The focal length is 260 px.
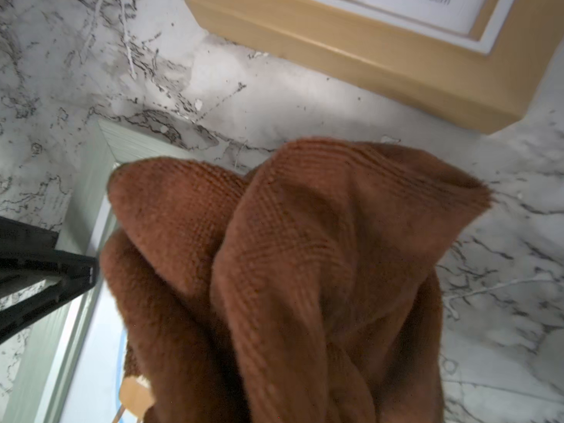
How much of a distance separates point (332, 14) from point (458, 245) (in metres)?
0.105

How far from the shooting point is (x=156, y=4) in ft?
0.459

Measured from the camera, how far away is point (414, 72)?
103 millimetres

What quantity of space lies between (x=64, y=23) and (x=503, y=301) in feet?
0.901

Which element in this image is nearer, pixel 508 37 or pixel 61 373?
pixel 508 37

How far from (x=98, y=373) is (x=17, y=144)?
147mm

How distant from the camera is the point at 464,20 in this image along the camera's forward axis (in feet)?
0.357

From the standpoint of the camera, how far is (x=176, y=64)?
0.138 m

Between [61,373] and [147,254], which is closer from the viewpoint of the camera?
[147,254]

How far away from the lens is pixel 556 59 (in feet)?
0.367

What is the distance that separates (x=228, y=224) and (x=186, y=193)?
0.047ft

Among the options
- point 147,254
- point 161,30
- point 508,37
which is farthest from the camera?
point 161,30

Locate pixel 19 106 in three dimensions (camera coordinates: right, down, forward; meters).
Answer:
(-0.174, -0.065, 0.155)

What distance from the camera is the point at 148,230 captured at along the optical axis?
6.7cm

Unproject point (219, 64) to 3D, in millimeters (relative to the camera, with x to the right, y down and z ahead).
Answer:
(-34, -74, 134)

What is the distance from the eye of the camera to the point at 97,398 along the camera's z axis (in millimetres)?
143

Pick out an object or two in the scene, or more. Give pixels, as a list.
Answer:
- cloth (301, 278)

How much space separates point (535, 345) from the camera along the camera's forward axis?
0.378 ft
